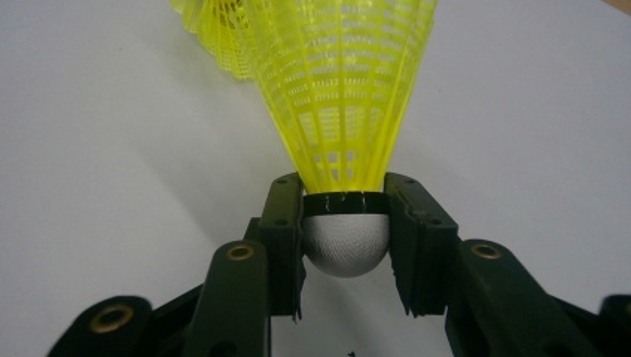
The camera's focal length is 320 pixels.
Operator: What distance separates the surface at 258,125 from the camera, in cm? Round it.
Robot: About 17cm.
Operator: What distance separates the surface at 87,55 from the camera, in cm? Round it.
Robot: About 18cm.
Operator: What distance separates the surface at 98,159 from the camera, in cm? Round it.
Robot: About 15cm.
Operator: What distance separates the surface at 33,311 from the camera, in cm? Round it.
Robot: About 11cm.
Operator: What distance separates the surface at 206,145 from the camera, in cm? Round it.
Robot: About 16cm.
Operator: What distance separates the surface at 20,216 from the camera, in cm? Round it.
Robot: About 13cm.
